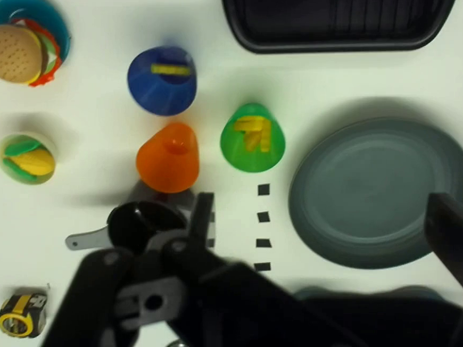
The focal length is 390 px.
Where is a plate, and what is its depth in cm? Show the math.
Position in the image: (373, 197)
Edge pixels: (322, 256), (433, 128)
Span in the image = √((433 - 322)² + (256 - 128)²) = 169 px
Actual span ≈ 24.2 cm
Distance from the camera = focal length × actual span / span in the image = 390 × 24.2 / 169 = 55.8 cm
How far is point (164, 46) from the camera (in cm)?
44.9
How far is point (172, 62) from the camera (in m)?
0.481
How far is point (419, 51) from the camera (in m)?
0.474
